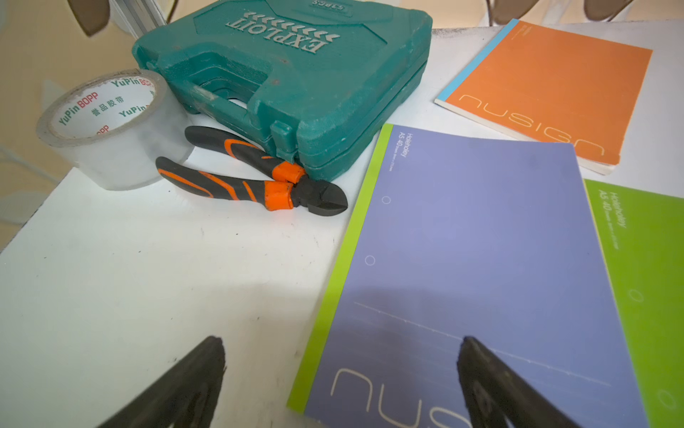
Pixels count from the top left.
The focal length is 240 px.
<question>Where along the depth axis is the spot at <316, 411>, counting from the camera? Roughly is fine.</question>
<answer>0.12 m</answer>
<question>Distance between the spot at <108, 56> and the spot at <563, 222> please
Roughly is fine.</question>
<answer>0.53 m</answer>
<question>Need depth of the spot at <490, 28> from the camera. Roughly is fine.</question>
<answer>0.33 m</answer>
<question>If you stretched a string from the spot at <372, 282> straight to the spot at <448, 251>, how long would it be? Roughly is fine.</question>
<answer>0.05 m</answer>
